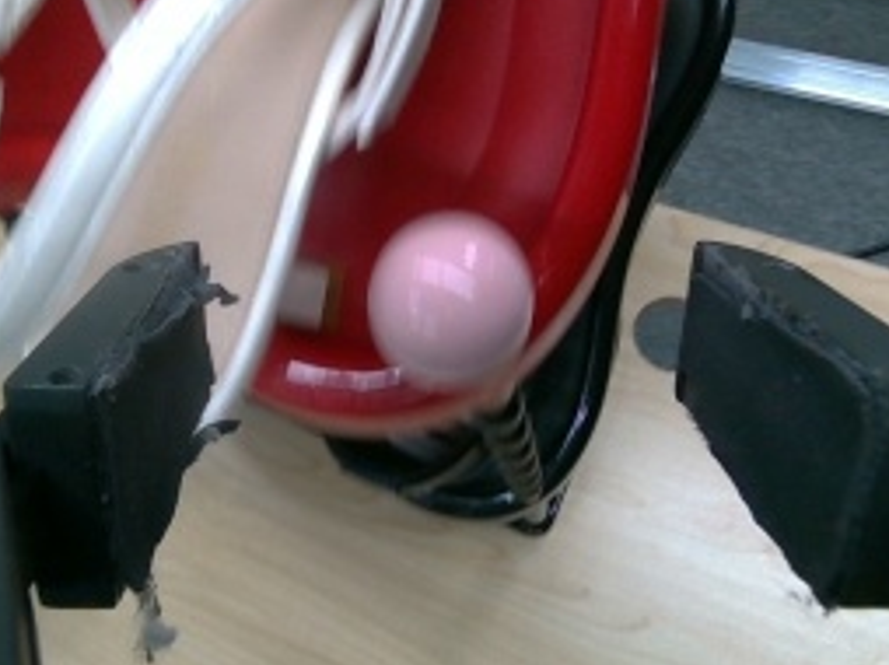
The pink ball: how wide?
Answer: about 1.2 inches
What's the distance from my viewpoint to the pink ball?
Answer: about 5.6 inches
